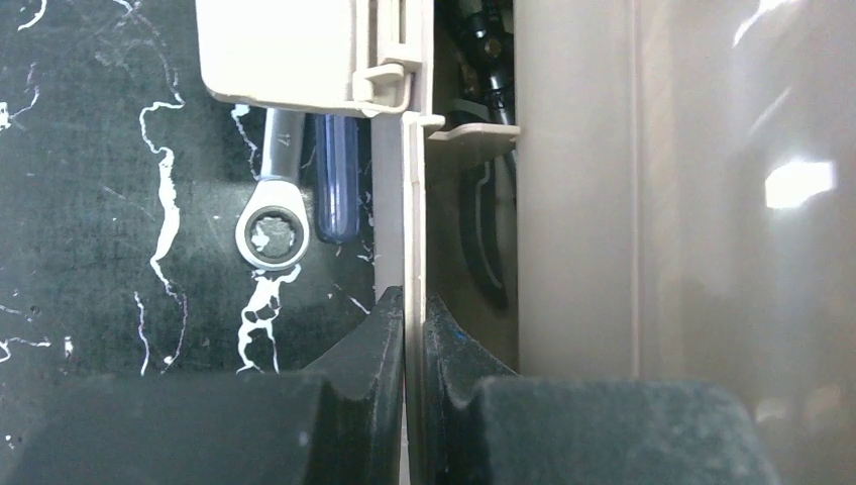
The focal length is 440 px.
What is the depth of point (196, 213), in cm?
19.3
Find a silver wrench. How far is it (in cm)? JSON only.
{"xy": [271, 227], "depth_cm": 20.4}
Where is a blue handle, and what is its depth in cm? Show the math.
Pixel: (337, 177)
Endpoints: (316, 179), (359, 179)
Apparent size = 359 - 316 = 43 px
Real size: about 2.1 cm
Distance = focal length * real size / apparent size = 440 * 2.1 / 43 = 21.5 cm
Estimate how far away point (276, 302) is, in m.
0.20
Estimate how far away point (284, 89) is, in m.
0.11
